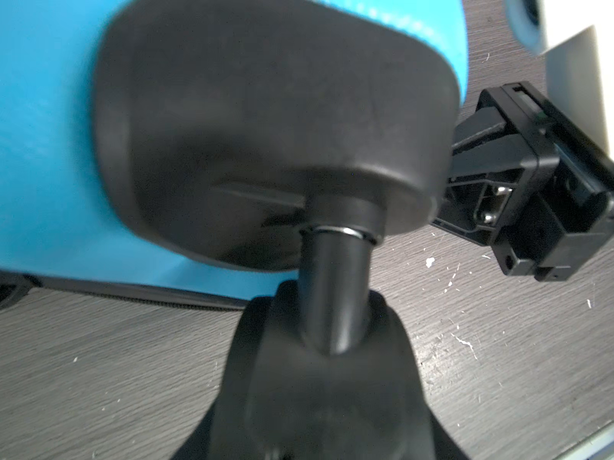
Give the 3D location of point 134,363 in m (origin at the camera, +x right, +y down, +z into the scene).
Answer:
(-0.139, 0.100, 0.215)

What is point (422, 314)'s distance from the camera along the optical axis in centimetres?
25.0

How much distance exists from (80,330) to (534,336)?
16.40 inches

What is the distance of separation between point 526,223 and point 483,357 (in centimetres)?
17.4

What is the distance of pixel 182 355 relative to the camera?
0.22 m

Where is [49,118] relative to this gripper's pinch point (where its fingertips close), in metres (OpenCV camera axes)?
(-0.051, -0.068, -0.046)

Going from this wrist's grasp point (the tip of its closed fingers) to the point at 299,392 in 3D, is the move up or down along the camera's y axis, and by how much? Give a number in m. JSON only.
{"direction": "up", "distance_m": 0.018}

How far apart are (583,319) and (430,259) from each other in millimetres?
178

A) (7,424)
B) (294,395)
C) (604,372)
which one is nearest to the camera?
(294,395)

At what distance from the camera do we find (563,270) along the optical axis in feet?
0.43

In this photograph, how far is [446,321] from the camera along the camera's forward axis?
0.25 metres

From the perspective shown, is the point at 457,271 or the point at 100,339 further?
the point at 457,271

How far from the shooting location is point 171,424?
0.690 ft

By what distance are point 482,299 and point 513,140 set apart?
189mm

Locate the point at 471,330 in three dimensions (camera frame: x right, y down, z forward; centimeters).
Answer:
(16.3, 9.2, 25.3)

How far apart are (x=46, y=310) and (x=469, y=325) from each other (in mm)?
373

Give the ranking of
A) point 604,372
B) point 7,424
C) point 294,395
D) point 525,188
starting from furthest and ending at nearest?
point 604,372 > point 7,424 > point 525,188 > point 294,395

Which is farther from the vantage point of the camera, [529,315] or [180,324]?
[529,315]

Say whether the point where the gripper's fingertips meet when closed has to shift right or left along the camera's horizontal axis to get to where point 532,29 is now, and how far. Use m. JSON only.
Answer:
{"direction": "right", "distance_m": 0.088}

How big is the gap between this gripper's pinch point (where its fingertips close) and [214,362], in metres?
0.16

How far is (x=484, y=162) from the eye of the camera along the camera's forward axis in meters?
0.13

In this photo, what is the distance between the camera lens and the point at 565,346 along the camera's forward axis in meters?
0.26

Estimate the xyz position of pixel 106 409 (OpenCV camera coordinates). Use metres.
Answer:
(-0.154, 0.129, 0.208)

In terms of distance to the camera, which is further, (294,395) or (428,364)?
(428,364)

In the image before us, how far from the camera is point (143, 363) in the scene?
216mm

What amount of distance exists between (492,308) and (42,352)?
1.304 feet

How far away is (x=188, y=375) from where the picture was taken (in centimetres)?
21.8
